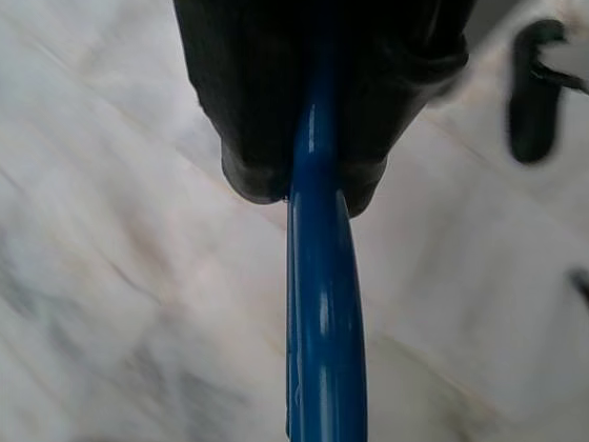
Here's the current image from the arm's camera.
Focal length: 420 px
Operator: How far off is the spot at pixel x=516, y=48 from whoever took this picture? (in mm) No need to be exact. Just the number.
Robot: 487
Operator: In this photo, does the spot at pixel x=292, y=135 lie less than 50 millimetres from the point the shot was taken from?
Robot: no
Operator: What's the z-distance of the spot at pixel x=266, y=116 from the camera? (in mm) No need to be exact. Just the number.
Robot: 67
